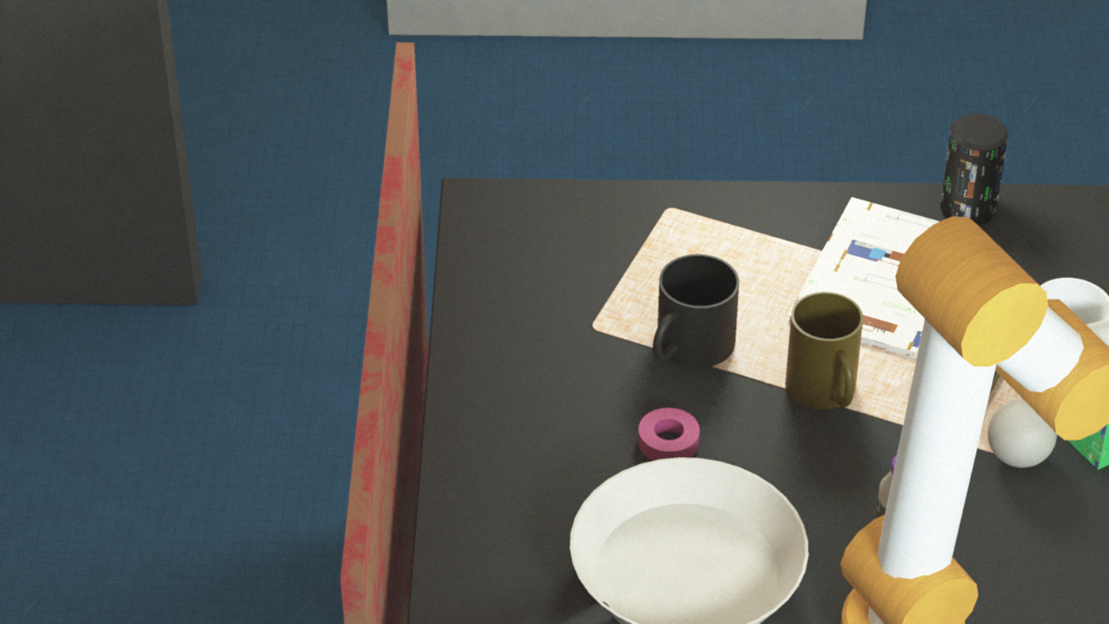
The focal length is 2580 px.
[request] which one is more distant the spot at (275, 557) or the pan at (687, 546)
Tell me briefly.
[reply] The spot at (275, 557) is more distant.
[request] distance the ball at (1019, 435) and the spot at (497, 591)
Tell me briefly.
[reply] ~0.57m
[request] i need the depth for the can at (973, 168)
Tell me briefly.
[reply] 2.96m from the camera.
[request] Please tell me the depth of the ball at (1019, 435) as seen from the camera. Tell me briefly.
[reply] 2.69m, roughly.
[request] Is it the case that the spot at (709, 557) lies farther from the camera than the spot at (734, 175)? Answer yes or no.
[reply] No
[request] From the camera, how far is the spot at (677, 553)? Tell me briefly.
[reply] 2.64m.
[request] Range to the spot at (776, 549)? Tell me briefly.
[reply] Roughly 2.64m from the viewpoint.
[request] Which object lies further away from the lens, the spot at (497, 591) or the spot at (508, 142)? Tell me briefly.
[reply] The spot at (508, 142) lies farther out.
